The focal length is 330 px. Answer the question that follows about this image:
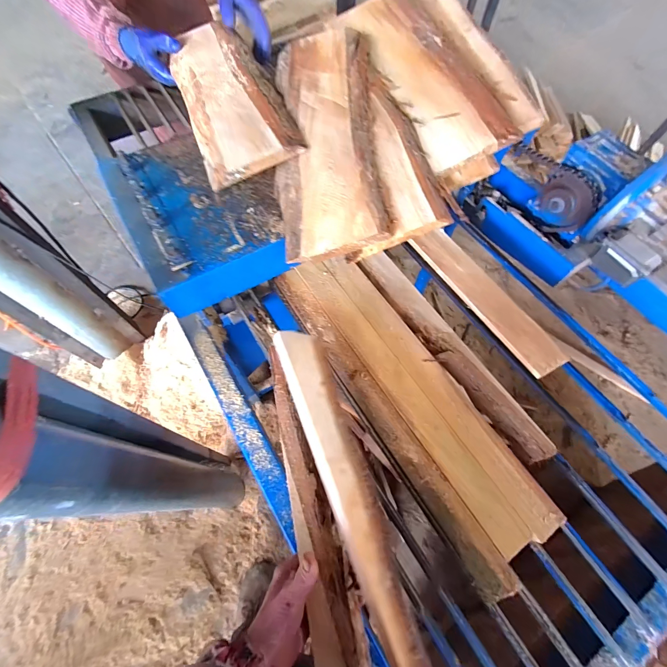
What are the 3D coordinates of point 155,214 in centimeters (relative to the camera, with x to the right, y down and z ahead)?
(-27.3, -18.3, 50.0)

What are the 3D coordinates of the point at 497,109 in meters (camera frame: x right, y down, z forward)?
(0.263, -0.361, 0.522)

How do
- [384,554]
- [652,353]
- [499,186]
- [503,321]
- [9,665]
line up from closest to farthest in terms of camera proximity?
1. [384,554]
2. [503,321]
3. [499,186]
4. [9,665]
5. [652,353]

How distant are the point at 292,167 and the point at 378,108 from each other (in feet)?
0.59

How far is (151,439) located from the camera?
66.9cm

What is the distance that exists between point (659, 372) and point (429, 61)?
176.5 centimetres

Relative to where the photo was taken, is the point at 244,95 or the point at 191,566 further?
the point at 191,566

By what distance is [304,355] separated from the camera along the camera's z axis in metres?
0.46

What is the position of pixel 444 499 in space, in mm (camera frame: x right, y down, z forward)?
(155, 232, 455)

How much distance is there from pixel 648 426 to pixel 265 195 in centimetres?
180.4

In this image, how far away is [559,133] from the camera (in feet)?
5.17

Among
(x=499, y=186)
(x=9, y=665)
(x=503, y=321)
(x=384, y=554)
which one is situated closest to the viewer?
(x=384, y=554)

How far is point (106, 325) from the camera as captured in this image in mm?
1279

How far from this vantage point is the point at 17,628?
1080 mm

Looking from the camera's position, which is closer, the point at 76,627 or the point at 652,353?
the point at 76,627

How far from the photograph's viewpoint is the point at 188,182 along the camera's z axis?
1.808ft

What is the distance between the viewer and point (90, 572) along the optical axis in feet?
3.71

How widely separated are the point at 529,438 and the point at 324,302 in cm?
39.6

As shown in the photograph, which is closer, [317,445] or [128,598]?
[317,445]

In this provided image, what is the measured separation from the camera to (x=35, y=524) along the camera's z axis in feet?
3.99

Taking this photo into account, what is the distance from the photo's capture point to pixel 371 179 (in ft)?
1.59

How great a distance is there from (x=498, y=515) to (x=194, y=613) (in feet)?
4.05

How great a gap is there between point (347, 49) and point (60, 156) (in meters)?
2.26
